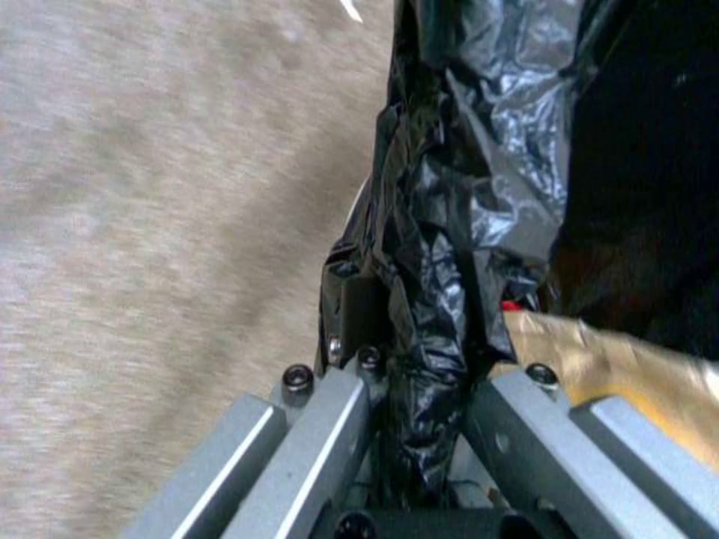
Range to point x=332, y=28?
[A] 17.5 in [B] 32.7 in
[A]
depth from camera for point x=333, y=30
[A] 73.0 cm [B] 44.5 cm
[B]
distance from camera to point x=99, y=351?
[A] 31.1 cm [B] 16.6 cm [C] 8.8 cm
[A]
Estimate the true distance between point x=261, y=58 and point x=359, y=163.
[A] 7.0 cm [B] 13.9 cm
[B]
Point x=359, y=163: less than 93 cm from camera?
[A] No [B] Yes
[B]
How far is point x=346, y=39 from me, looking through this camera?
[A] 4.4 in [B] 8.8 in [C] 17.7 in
[C]
